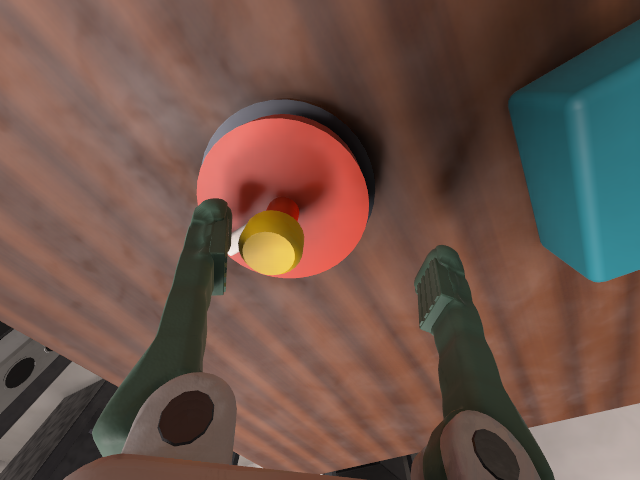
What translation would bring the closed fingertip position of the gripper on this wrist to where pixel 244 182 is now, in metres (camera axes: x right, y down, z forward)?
(-0.045, -0.034, 0.001)

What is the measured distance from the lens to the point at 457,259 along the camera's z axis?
0.124 metres

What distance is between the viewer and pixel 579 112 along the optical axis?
4.26 inches

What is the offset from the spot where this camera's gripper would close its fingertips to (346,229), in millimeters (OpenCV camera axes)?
(10, -9, 14)

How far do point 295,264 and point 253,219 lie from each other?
0.087 ft

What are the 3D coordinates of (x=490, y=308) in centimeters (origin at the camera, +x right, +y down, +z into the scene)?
(15.6, 6.3, 23.4)

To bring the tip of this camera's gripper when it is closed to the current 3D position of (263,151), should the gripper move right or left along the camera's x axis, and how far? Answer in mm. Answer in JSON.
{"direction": "left", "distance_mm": 33}

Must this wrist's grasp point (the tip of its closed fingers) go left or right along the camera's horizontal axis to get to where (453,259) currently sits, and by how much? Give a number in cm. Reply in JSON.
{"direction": "right", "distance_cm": 5.9}

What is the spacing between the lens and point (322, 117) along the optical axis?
0.139 meters

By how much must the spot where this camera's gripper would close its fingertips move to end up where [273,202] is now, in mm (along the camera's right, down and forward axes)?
(-30, -23, 0)

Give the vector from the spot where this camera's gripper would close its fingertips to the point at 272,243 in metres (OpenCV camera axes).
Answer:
(-0.025, -0.001, -0.031)

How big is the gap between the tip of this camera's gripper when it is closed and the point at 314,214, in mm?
21

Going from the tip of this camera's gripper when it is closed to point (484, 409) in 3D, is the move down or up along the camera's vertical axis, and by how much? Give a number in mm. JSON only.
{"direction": "down", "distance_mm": 41}

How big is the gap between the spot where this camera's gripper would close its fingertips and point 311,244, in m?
0.022

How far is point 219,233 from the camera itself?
0.104m

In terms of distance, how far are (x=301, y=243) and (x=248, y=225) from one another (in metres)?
0.023

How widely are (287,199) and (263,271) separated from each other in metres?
0.045

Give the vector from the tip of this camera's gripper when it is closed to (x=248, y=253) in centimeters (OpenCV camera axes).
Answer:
(-3.5, 0.3, -2.8)

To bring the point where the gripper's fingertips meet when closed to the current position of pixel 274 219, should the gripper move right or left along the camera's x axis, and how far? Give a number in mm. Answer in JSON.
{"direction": "left", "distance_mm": 24}

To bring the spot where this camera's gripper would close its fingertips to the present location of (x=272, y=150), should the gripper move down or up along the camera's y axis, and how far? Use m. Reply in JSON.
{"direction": "up", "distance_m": 0.048}
